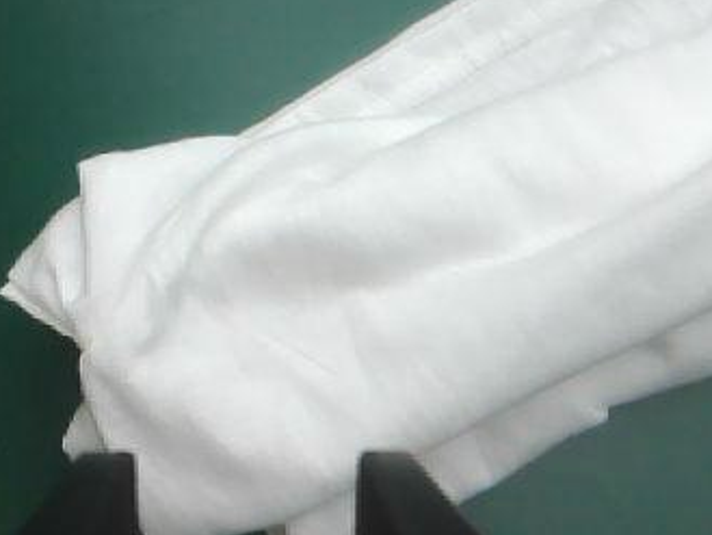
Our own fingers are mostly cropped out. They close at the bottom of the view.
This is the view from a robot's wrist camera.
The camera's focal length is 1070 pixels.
Straight-line range from the fingertips to the T-shirt located at 533,213: 17.6 cm.
